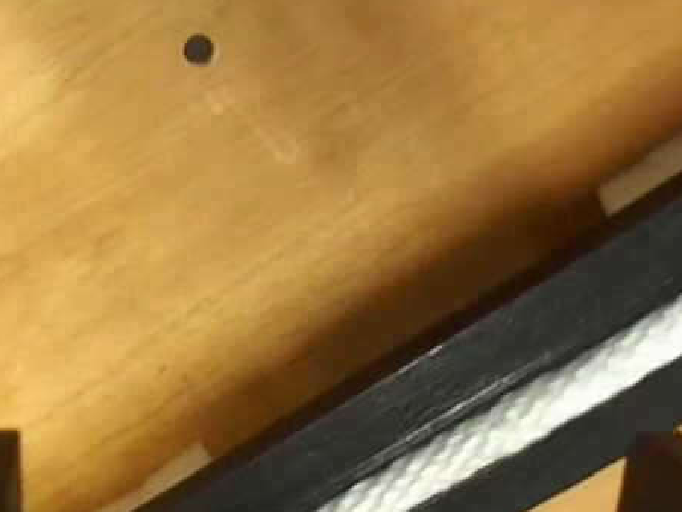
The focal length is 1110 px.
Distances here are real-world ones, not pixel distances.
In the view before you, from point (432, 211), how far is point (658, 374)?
8.8 centimetres

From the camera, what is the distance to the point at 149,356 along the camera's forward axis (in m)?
0.38

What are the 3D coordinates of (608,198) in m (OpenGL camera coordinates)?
(0.084, 0.018, -0.389)

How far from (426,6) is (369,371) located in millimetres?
114

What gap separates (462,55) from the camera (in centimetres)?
36.9

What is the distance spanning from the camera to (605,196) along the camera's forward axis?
0.39m

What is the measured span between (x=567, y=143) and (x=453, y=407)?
101 mm

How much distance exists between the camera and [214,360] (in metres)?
0.39

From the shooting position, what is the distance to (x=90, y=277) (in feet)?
1.21

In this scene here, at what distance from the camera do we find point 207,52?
0.35m

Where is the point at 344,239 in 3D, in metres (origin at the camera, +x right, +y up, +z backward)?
(0.000, 0.005, -0.382)

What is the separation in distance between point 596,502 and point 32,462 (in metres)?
0.21

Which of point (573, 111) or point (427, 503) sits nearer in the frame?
point (427, 503)

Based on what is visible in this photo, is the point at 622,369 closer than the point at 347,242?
Yes

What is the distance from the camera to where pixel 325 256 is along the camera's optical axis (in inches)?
15.09

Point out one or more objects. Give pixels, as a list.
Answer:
- rope [509, 430]

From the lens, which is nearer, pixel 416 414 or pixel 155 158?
pixel 416 414

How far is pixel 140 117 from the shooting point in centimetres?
35.5
